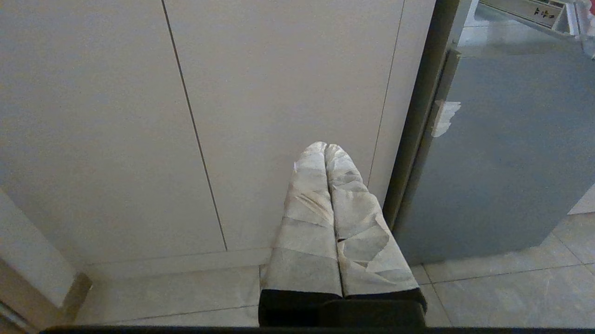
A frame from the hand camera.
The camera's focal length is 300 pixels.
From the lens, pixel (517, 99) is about 67.5 centimetres away.
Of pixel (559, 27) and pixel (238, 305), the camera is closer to pixel (559, 27).
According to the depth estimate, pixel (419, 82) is 69.2 centimetres from the camera.
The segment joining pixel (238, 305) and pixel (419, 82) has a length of 86.6 centimetres.
